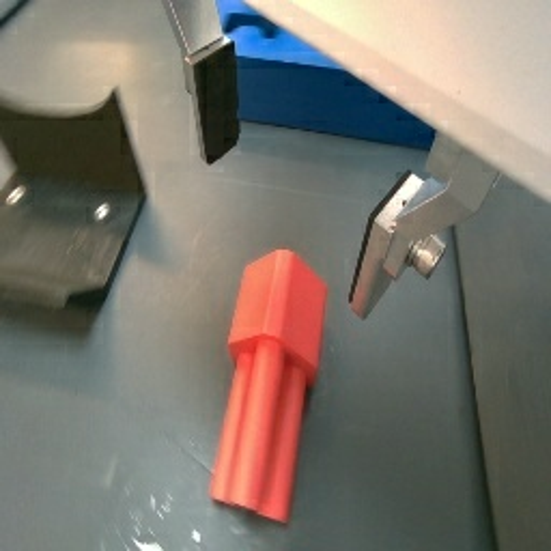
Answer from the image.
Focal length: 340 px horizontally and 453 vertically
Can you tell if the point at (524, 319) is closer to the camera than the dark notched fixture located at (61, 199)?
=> yes
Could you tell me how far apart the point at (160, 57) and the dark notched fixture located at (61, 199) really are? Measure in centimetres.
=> about 18.4 centimetres
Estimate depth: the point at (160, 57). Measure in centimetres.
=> about 38.1 centimetres
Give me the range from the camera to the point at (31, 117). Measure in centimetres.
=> about 24.4 centimetres
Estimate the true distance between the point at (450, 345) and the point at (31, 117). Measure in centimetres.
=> about 32.1 centimetres
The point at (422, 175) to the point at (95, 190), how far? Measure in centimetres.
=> about 27.9 centimetres
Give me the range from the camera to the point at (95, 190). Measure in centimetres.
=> about 27.6 centimetres
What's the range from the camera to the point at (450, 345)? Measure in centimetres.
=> about 22.2 centimetres
